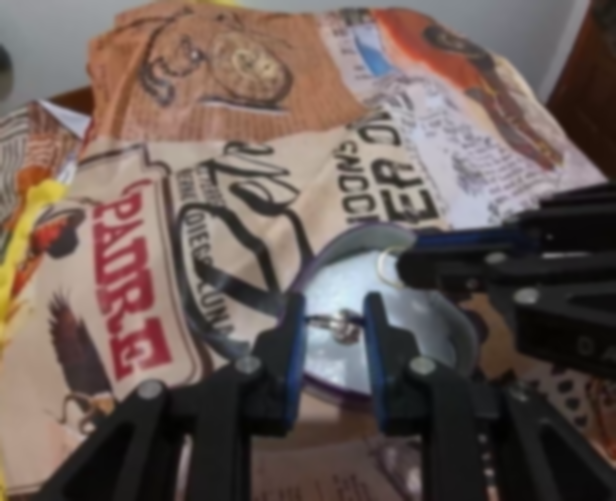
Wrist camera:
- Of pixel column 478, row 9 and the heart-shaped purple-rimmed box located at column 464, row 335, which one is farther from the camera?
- Pixel column 478, row 9.
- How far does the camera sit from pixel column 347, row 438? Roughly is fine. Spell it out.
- Six inches.
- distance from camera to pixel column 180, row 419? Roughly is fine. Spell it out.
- Three inches.
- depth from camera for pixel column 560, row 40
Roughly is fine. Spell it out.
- Fifty inches.
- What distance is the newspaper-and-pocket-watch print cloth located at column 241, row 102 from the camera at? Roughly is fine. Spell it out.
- Fifteen inches.
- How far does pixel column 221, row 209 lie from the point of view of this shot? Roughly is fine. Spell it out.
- Eight inches.
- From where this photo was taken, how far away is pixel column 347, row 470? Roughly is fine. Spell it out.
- Five inches.
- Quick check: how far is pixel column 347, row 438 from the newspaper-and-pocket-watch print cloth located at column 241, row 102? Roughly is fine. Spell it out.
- Fifteen inches.
